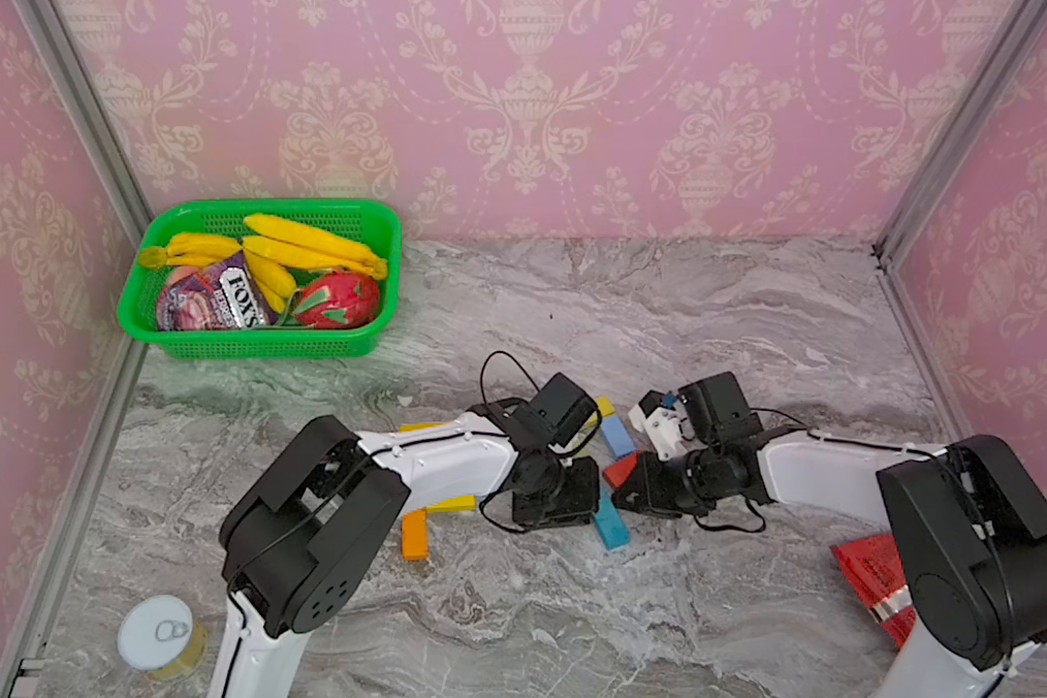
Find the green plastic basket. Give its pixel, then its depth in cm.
(209, 278), 107.2 cm
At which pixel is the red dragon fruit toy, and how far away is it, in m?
(324, 302), 1.053 m
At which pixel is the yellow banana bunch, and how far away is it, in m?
(271, 248), 1.104 m
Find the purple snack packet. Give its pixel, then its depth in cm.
(223, 294), 107.1 cm
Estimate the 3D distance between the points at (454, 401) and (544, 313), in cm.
20.5
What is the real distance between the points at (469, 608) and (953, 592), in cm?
52.2
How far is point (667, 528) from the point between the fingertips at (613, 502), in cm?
7.0
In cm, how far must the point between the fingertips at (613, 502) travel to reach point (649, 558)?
7.8
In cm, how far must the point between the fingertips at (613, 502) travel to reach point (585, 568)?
9.2
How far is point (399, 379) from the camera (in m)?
1.073
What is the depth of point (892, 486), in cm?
52.0
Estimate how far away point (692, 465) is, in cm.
84.1
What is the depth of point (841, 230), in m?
1.246
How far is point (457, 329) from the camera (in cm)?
113.2
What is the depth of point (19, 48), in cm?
92.1
